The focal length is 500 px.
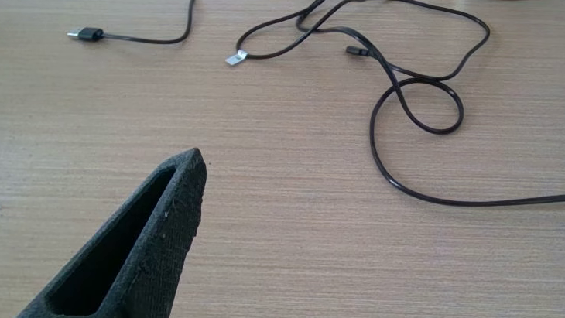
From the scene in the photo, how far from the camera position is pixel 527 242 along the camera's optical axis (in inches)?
11.58

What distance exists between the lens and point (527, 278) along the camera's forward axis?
0.28 metres

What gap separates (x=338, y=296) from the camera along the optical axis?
287mm

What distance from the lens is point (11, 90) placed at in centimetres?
44.2

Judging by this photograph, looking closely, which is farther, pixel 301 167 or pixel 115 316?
pixel 301 167

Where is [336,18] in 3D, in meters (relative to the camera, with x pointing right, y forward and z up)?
(0.051, 0.467, 0.130)

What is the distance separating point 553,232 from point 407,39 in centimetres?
21.7

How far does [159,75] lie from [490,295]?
1.021ft

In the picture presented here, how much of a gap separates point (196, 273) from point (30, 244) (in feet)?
0.36

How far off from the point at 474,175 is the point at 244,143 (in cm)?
16.8

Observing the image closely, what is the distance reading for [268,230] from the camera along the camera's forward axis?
0.32 m

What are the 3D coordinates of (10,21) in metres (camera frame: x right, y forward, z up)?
(-0.248, 0.507, 0.127)

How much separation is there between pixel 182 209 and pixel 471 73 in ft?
1.16

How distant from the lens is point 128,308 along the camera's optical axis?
8.1 cm

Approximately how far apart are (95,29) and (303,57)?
18.9 cm

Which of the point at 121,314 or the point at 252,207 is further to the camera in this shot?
the point at 252,207

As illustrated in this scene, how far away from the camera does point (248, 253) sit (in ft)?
1.03

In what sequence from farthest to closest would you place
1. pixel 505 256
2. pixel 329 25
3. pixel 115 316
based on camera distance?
1. pixel 329 25
2. pixel 505 256
3. pixel 115 316

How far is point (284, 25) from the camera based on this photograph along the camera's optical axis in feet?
1.53

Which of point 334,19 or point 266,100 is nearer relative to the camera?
point 266,100

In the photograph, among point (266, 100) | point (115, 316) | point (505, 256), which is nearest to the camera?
point (115, 316)

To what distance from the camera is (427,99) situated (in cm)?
38.5

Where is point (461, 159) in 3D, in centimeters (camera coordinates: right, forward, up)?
(12.9, 34.4, 0.0)
